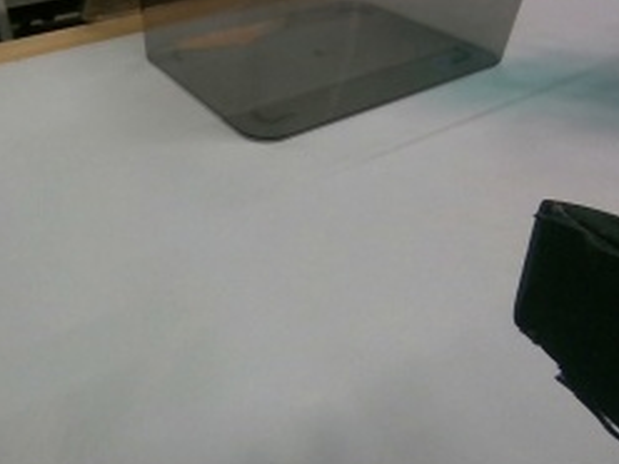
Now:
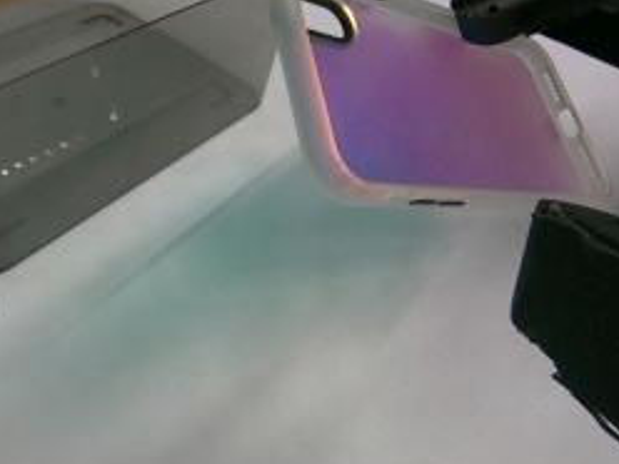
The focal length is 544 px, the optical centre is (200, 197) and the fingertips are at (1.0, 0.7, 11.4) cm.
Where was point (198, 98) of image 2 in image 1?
[440, 57]
